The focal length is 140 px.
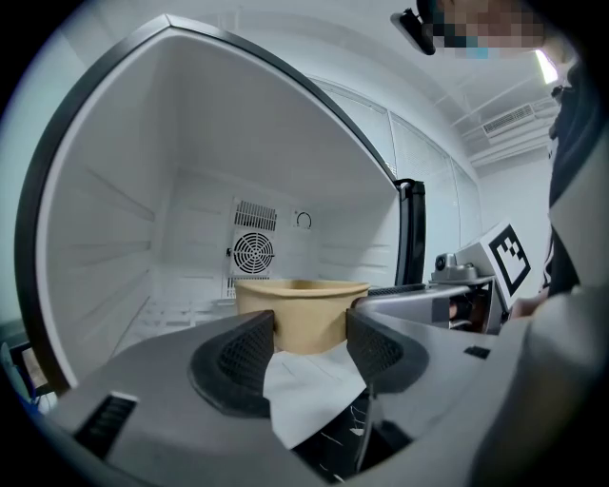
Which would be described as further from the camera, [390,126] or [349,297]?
[390,126]

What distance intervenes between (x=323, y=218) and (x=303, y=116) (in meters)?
0.282

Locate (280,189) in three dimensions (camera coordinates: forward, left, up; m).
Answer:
(0.287, 0.057, 0.108)

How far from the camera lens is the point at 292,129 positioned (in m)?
0.132

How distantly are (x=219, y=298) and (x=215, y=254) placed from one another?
0.084 m

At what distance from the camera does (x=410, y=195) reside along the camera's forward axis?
245 mm

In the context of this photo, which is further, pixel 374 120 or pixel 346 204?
pixel 374 120

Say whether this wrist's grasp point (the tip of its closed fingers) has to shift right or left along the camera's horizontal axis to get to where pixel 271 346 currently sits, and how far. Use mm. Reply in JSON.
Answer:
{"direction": "left", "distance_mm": 33}

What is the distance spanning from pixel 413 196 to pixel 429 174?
1.322 m

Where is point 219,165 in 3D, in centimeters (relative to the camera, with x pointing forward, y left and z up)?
(19.7, 14.4, 12.4)

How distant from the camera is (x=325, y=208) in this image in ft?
1.203

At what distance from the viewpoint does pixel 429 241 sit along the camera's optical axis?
0.960 metres

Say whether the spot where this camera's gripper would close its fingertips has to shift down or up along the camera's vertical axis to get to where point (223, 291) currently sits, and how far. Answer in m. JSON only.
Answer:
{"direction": "down", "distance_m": 0.042}

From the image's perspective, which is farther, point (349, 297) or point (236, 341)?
point (349, 297)

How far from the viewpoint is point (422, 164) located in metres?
1.004

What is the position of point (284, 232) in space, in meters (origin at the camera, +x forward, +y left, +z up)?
(0.329, 0.052, 0.020)

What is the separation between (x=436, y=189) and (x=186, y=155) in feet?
5.512

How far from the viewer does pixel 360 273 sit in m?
0.289

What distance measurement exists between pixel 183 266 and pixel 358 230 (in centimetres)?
34.4

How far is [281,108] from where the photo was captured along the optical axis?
10.5 centimetres

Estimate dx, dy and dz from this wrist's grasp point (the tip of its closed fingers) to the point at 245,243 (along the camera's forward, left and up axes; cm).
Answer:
(15.1, 12.5, 4.8)

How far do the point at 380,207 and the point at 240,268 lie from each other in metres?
0.303

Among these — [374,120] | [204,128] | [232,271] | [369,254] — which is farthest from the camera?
[374,120]

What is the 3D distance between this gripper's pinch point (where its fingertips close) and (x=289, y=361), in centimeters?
29.1

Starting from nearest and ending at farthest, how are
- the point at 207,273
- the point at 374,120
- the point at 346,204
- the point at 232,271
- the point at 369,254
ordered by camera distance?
1. the point at 207,273
2. the point at 232,271
3. the point at 369,254
4. the point at 346,204
5. the point at 374,120

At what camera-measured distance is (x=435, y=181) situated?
104.0 cm

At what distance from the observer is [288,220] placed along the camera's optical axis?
1.101ft
